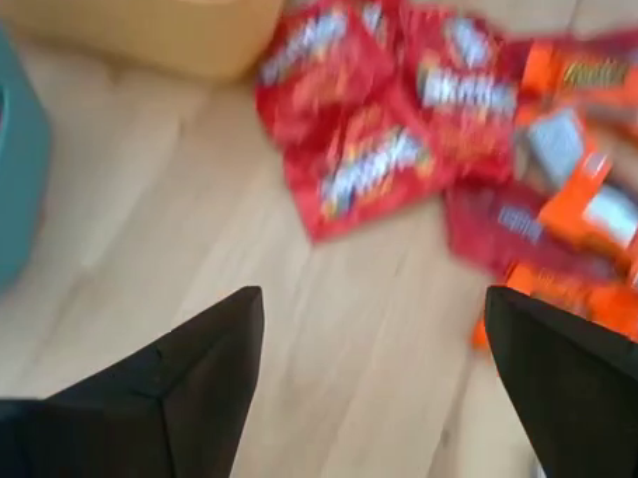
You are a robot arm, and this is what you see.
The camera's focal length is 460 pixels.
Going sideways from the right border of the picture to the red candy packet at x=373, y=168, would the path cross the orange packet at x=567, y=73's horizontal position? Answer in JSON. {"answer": "yes"}
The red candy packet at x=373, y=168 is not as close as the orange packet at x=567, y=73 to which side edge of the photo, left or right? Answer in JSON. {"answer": "right"}
